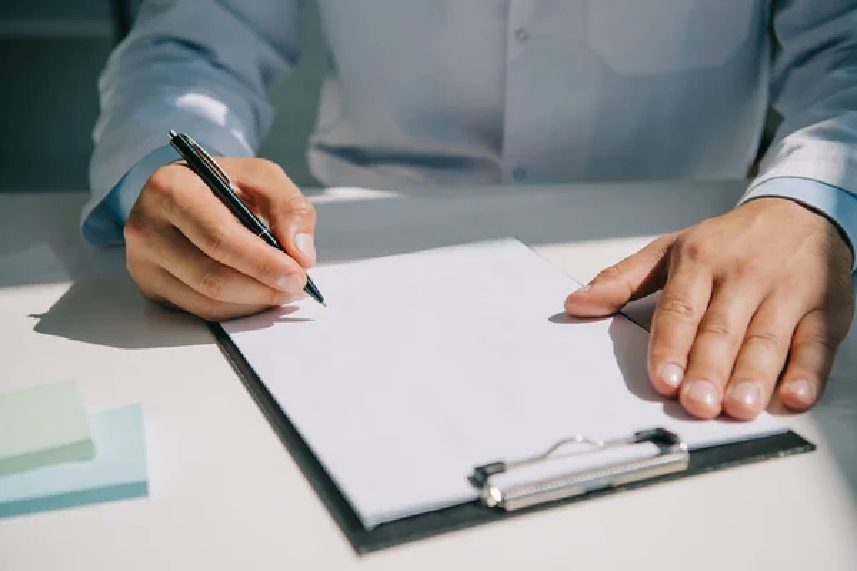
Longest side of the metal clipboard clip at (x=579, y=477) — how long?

It's 9 cm long.

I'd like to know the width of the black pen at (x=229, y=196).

Best guess: 1 cm.

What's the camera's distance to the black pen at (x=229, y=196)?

76 cm or so.

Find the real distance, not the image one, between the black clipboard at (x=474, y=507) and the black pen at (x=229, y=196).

Roughly 25 cm in a straight line.

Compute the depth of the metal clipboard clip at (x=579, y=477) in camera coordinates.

60 cm from the camera.

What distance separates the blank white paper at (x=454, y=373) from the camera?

Roughly 68 cm.

